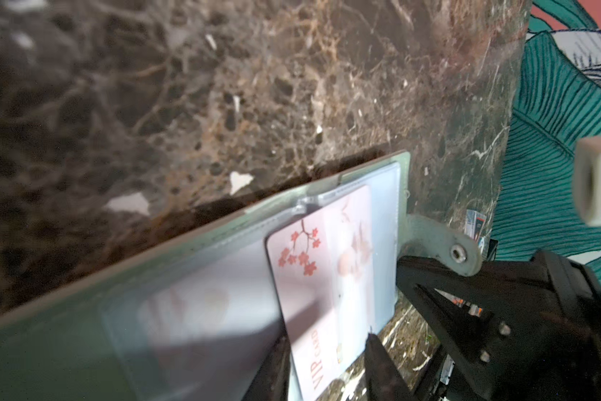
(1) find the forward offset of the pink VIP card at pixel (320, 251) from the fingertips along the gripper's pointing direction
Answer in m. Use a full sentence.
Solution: The forward offset of the pink VIP card at pixel (320, 251) from the gripper's fingertips along the gripper's pointing direction is 0.021 m.
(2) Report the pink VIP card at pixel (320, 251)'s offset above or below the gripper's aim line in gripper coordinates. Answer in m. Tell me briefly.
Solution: Move the gripper 0.028 m up.
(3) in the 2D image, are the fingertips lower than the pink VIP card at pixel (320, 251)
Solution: Yep.
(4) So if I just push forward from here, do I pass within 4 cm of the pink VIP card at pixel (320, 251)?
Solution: yep
